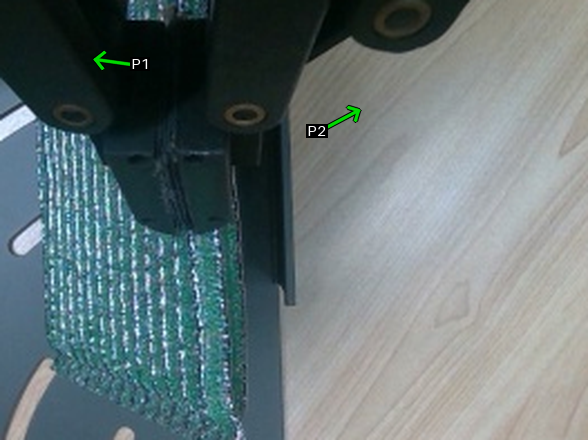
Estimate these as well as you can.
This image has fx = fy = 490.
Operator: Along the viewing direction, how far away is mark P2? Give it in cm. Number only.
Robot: 19.3
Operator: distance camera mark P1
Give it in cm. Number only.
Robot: 6.3
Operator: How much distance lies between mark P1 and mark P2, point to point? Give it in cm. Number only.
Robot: 14.2
